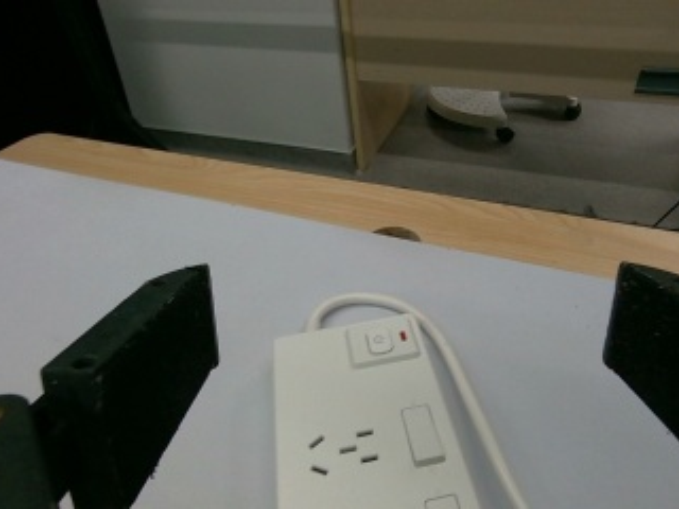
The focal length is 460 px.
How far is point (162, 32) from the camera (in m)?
1.558
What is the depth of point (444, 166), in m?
1.693
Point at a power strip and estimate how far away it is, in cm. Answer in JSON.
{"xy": [370, 452], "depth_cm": 21.2}
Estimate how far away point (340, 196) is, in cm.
46.0
